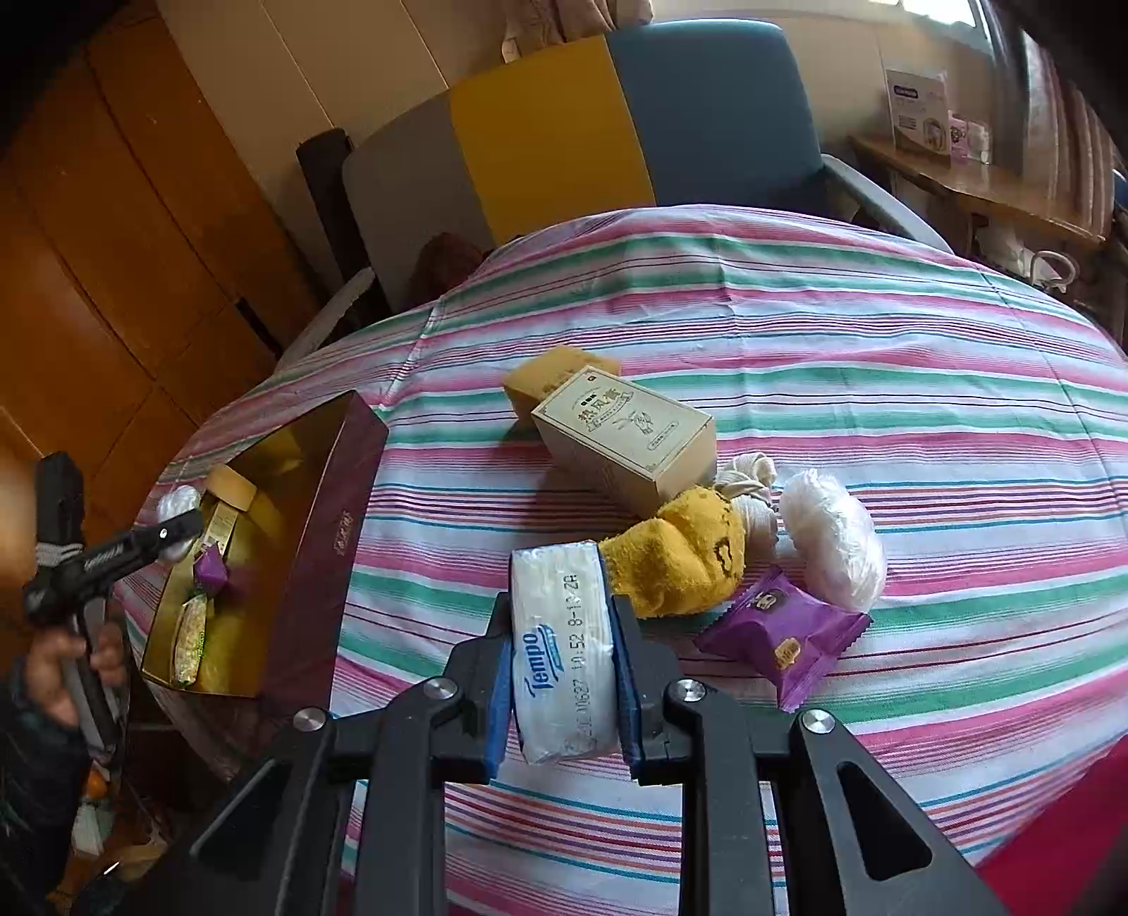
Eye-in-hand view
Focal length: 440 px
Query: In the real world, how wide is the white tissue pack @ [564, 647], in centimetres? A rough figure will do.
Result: Approximately 2 centimetres
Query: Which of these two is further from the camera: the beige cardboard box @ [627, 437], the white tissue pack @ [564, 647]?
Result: The beige cardboard box
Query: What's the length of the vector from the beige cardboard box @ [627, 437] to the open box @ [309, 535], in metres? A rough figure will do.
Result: Approximately 0.21 metres
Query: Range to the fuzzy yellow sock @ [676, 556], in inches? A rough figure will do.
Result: Approximately 6 inches
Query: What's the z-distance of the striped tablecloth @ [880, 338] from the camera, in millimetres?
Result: Approximately 261 millimetres
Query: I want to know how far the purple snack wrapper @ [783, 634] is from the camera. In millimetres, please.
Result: Approximately 147 millimetres
